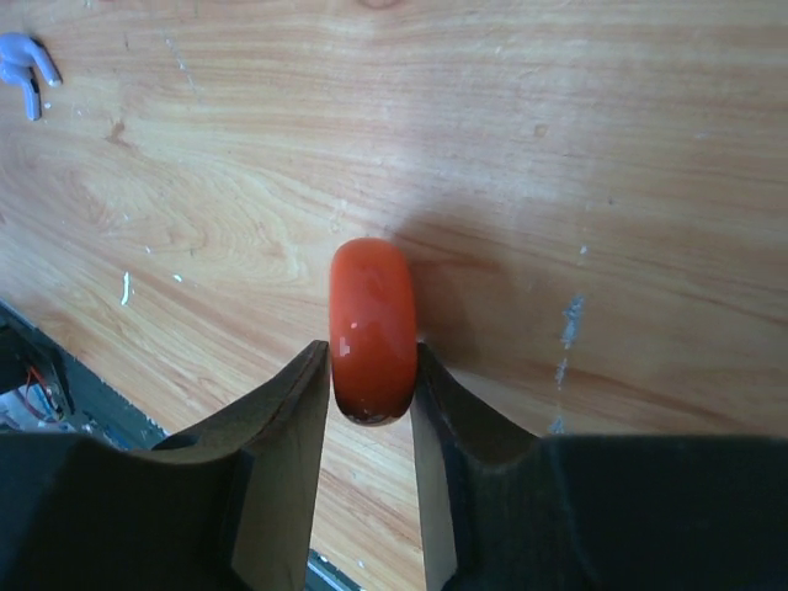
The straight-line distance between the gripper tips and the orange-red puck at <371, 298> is 3.6 centimeters.
